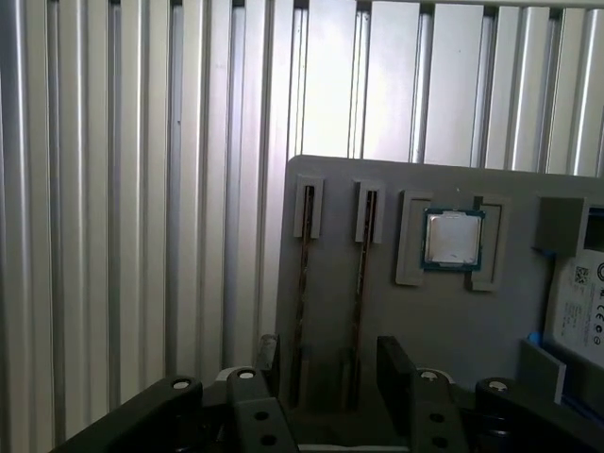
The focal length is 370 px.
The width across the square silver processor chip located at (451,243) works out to 33 mm.
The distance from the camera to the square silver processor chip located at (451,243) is 222 mm.
